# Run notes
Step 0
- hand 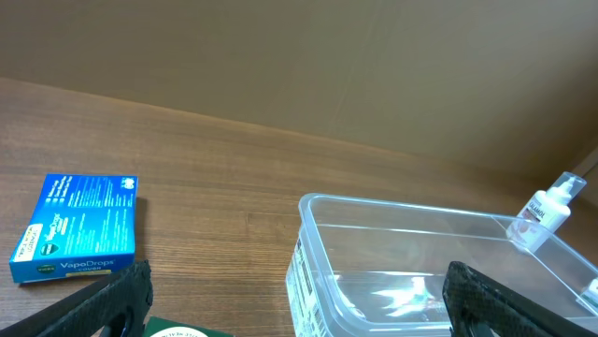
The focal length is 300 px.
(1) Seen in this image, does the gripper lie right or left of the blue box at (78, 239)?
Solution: right
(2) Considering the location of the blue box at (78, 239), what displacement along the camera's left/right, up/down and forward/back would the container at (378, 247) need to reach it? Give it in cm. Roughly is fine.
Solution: 27 left / 3 up / 9 back
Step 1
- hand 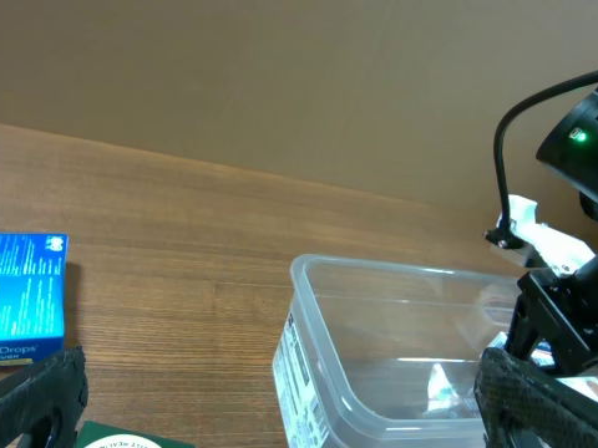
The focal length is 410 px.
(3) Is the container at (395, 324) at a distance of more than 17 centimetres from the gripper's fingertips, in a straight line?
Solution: Yes.
